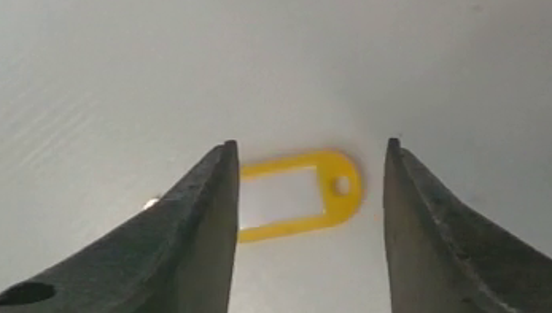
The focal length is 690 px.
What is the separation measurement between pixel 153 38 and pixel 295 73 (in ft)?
0.170

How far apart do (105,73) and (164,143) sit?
34 millimetres

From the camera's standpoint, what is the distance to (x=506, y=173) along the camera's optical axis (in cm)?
18.7

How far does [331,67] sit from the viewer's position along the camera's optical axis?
0.679ft

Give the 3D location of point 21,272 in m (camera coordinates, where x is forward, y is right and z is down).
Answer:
(0.237, -0.084, 0.038)

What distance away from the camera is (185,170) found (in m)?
0.220

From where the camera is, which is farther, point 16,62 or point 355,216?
point 16,62

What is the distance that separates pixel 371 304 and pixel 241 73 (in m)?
0.080

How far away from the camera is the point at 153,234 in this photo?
3.90 inches

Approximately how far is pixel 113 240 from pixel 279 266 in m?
0.113

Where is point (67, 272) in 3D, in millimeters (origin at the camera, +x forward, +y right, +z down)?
(87, -25, 14)

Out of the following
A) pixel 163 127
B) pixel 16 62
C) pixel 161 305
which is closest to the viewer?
pixel 161 305

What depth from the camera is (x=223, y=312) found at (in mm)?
139

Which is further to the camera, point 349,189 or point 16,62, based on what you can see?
point 16,62

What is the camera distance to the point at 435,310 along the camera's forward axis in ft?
0.309

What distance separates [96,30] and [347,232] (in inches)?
4.38

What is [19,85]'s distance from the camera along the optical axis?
0.246 meters

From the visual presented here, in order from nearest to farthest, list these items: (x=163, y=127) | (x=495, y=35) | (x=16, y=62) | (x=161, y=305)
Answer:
1. (x=161, y=305)
2. (x=495, y=35)
3. (x=163, y=127)
4. (x=16, y=62)

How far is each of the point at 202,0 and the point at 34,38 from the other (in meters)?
0.066

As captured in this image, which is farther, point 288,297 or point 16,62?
point 16,62

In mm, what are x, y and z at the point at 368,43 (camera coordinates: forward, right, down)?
(204, 28, -34)

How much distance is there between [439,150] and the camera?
7.62 inches

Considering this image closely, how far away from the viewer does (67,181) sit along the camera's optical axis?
0.769 ft
